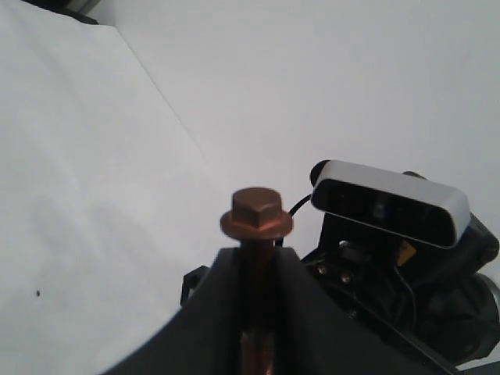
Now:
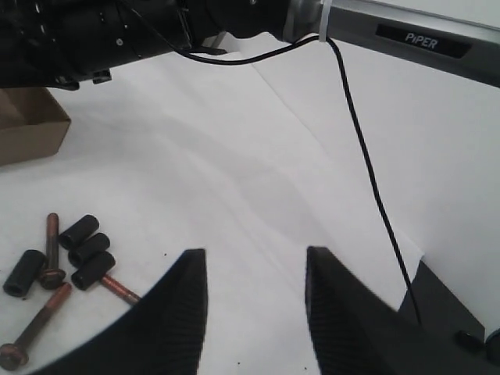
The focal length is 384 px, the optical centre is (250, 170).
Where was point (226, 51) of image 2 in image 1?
[98, 20]
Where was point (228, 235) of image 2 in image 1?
[90, 259]
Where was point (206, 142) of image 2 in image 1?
[67, 129]
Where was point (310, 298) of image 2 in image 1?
on the gripper
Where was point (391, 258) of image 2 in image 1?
hidden
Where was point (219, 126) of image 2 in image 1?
[85, 111]
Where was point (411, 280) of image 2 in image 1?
hidden
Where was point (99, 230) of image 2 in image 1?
out of view
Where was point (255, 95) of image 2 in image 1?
[132, 81]
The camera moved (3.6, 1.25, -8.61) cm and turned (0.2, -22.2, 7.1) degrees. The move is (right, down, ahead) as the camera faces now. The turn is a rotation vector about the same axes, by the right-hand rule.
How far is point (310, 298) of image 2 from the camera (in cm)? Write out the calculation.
In image 1: it moves with the camera, so can't triangulate
Depth by eye ≈ 11.0 cm
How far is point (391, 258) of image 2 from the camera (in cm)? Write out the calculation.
In image 1: hidden, so can't triangulate
Depth by eye ≈ 65.3 cm
